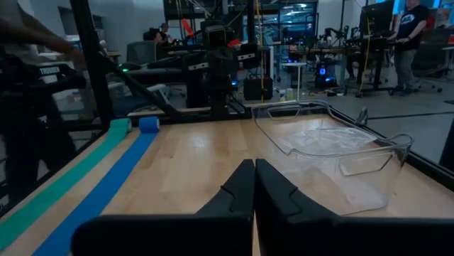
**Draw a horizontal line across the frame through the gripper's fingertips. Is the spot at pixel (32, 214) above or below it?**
below

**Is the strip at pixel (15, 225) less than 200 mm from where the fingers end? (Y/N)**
N

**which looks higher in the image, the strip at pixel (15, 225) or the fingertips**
the fingertips

